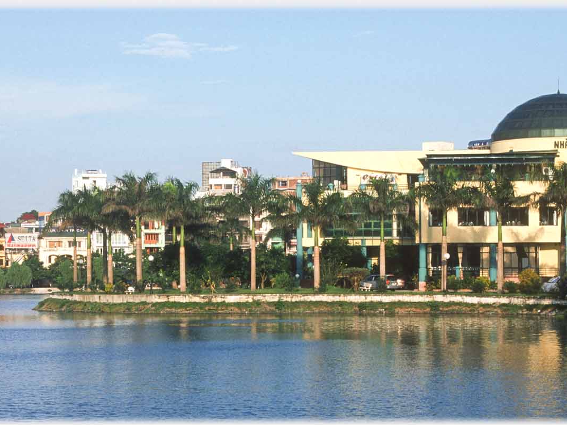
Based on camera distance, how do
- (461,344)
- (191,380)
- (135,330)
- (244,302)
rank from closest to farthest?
(191,380)
(461,344)
(135,330)
(244,302)

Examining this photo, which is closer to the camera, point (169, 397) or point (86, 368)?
point (169, 397)

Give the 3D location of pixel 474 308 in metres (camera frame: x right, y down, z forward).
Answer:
(12.26, 6.17, 73.63)

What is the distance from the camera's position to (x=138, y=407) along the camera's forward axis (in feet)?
123

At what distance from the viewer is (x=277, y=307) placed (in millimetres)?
77333

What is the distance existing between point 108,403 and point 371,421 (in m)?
9.32

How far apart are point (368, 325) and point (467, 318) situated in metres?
7.82

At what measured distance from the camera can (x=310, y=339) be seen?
2296 inches

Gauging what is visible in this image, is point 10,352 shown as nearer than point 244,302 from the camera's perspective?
Yes

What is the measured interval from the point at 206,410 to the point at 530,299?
40535mm

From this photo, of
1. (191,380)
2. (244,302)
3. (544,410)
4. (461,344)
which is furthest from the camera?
(244,302)

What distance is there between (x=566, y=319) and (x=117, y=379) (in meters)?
33.8

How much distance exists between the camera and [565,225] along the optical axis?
79.3 meters

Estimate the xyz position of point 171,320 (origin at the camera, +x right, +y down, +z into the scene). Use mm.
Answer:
(-7119, 6914, 72326)

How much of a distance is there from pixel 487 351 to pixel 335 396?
1430 centimetres

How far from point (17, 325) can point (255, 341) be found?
22649mm

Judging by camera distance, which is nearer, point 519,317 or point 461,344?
point 461,344

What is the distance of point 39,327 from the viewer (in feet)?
232

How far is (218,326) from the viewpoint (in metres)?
67.5

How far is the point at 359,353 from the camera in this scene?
51901mm

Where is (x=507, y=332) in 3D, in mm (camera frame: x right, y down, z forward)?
(11927, 6406, 61023)

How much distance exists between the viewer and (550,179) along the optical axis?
80.1 metres

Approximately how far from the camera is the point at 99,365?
4867cm
